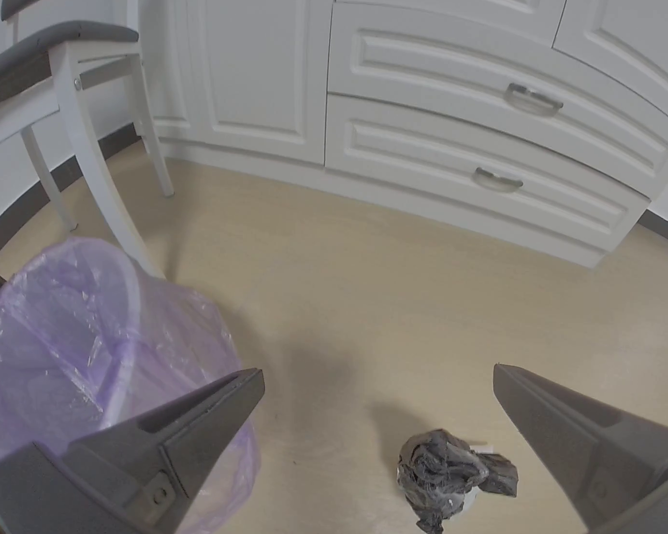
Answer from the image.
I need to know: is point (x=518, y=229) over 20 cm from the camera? yes
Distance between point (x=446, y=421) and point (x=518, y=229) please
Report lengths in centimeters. Around 47.5 cm.
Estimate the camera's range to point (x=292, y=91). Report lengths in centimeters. Approximately 47.8 cm.
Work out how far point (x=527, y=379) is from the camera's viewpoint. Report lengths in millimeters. Roughly 68 mm from the viewpoint.
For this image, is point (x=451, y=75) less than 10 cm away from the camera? no
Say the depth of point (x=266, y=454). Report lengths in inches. Its depth is about 11.2 in.
